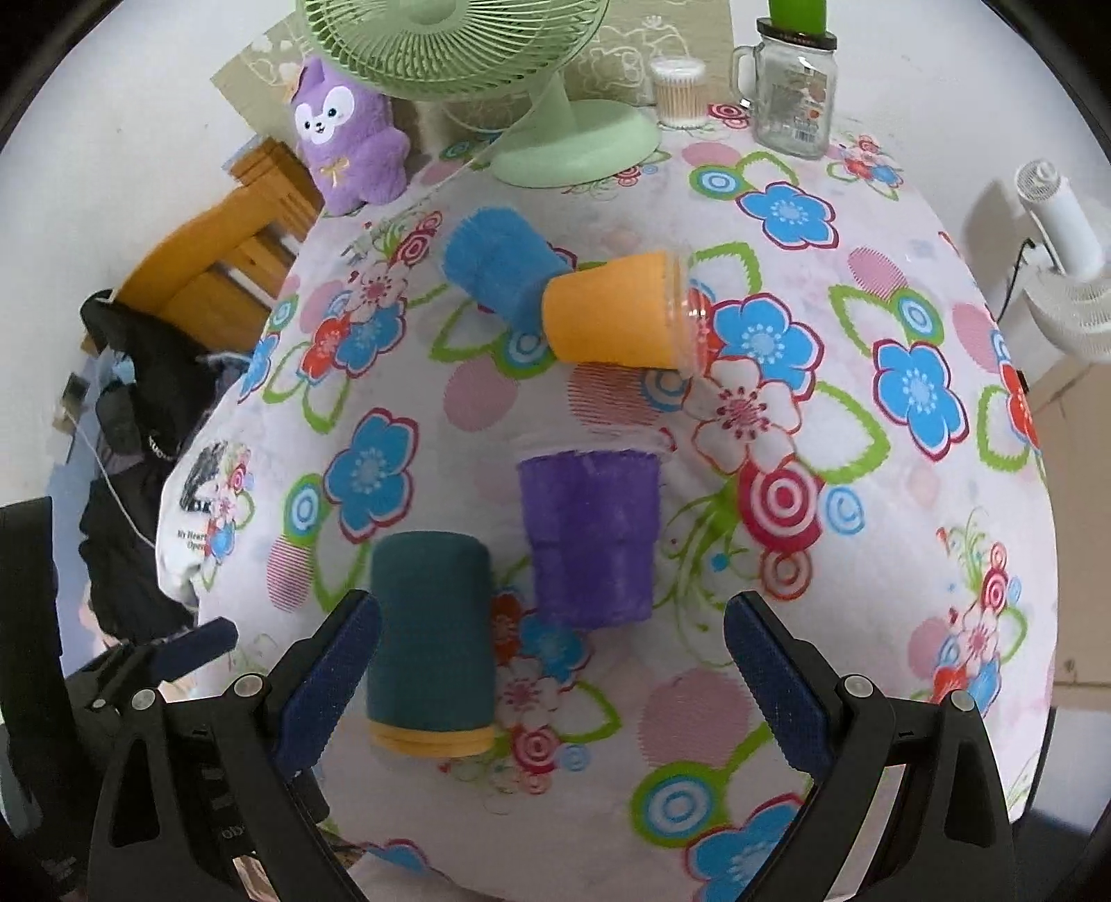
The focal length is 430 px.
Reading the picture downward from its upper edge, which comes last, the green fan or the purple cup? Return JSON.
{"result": "the purple cup"}
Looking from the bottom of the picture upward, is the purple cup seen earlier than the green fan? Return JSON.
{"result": "yes"}
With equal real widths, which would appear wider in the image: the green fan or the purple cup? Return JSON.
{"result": "the purple cup"}
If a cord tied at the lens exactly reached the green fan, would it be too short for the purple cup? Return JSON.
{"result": "no"}
